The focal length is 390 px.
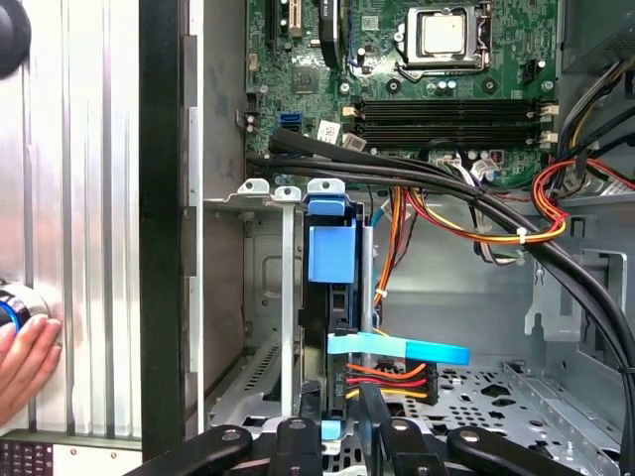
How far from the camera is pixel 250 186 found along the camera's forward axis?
18.8cm

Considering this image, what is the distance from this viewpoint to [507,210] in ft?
0.802

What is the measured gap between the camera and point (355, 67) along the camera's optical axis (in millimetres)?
317

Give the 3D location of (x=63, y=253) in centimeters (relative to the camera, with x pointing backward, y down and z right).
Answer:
(-36.5, 1.0, -23.9)

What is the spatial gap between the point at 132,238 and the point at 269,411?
0.743 feet

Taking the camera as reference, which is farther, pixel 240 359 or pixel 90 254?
pixel 90 254

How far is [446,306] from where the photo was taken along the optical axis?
13.16 inches

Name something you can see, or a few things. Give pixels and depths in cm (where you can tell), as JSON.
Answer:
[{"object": "disk", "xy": [333, 257], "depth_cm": 18.2}, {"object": "blue ribbon cable", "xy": [398, 348]}]

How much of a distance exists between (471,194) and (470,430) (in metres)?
0.180

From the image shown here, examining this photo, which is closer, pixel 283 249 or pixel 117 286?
pixel 283 249

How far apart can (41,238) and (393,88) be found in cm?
34.7

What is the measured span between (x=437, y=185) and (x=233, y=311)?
17.8 cm

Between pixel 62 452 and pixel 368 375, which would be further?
pixel 62 452

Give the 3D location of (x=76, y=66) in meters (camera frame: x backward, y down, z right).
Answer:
(-0.355, -0.161, -0.220)

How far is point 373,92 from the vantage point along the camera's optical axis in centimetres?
31.7

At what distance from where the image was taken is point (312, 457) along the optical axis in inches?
3.63

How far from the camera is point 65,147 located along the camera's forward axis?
359mm

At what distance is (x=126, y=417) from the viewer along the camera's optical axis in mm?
367
